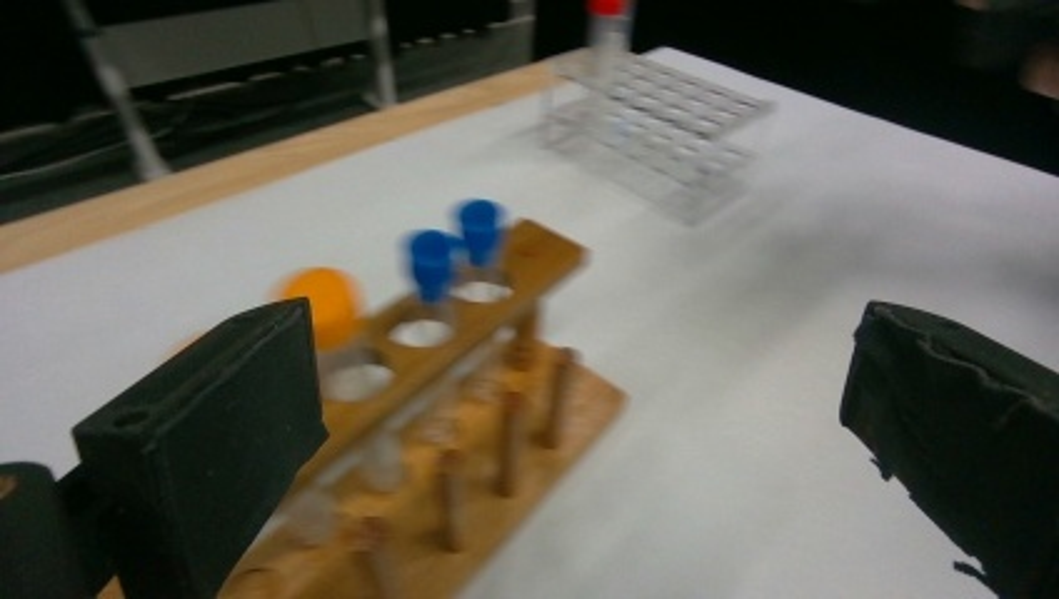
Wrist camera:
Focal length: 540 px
Looking at the picture, what's the actual width of the blue cap at (480, 215)?
[A] 1.1 in
[B] 0.5 in
[C] 2.4 in
B
The blue cap at (480, 215) — real length?
0.9 in.
Depth of the blue cap at (480, 215) from the viewer?
[A] 7.0 in
[B] 11.2 in
[C] 4.4 in
[D] 2.7 in
A
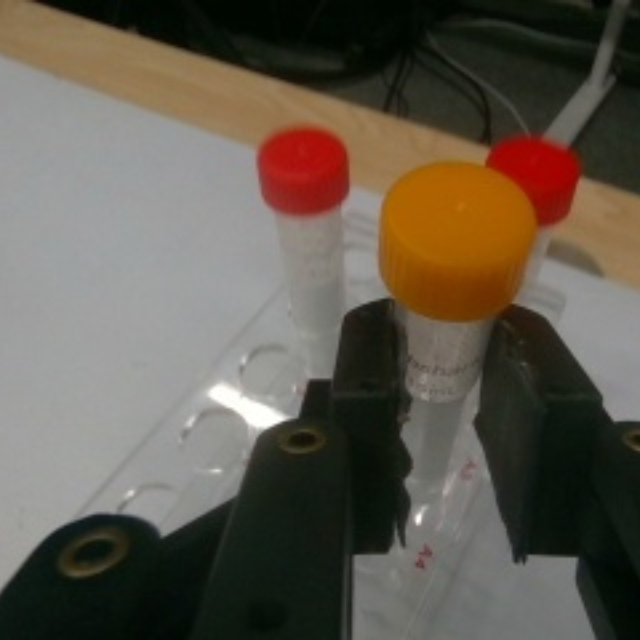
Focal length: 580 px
Looking at the picture, what's the actual width of the orange cap at (457, 209)?
[A] 1.2 in
[B] 0.6 in
B
Depth of the orange cap at (457, 209) from the viewer?
[A] 0.5 in
[B] 2.5 in
[C] 1.1 in
B
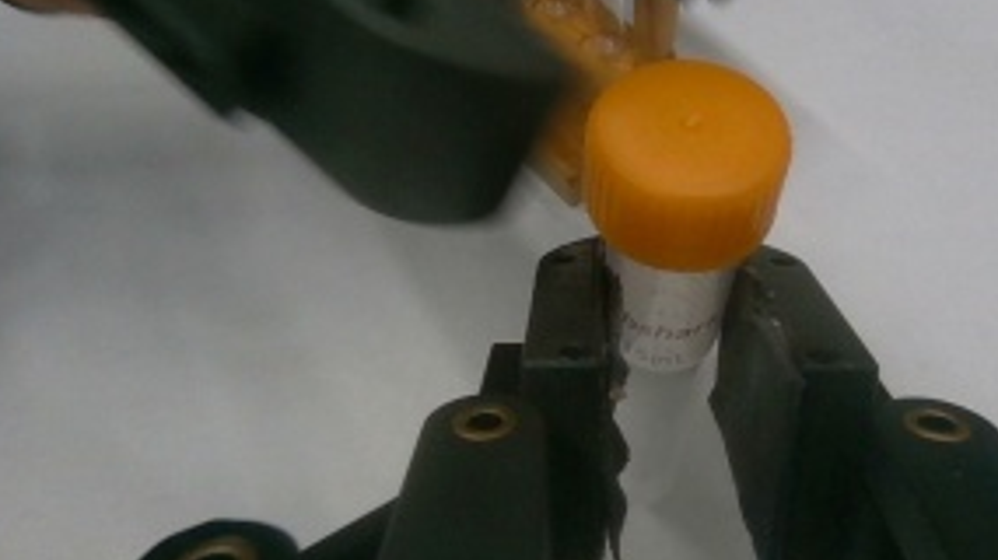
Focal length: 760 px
Depth of the orange cap from the viewer?
[A] 1.5 in
[B] 0.9 in
[C] 2.5 in
C
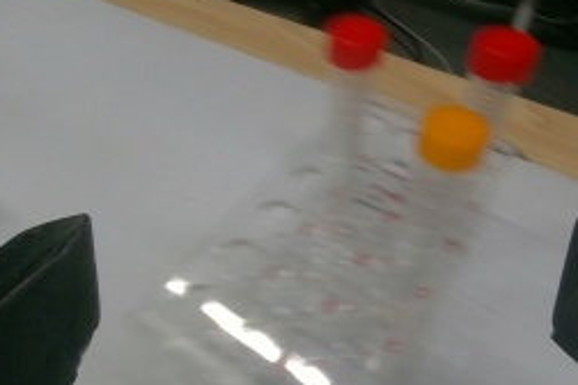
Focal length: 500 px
Depth of the orange cap from the viewer?
[A] 5.9 in
[B] 9.5 in
A
